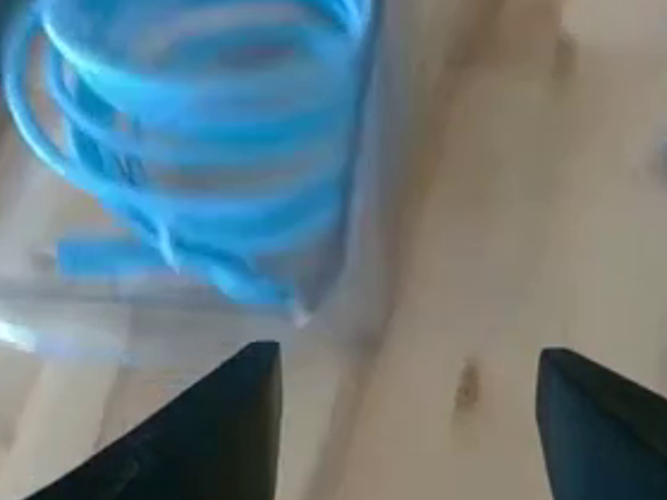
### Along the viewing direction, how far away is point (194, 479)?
6.9 cm.

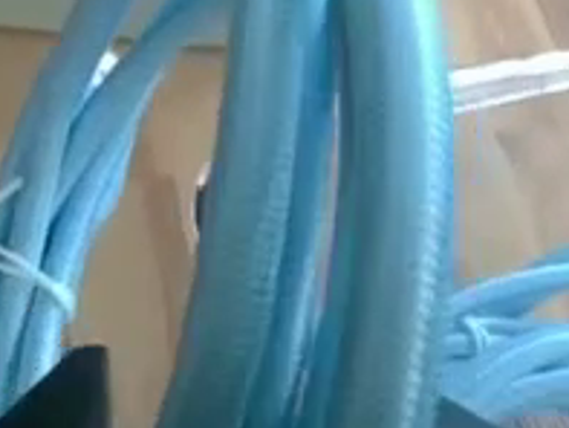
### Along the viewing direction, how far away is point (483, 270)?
35.4 cm.

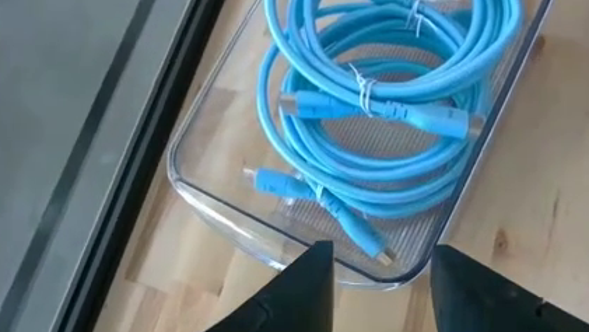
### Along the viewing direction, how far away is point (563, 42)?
30.2 cm.

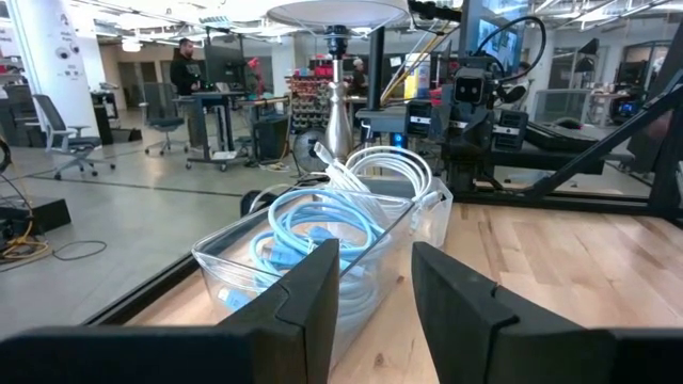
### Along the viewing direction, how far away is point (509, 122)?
55.1 cm.

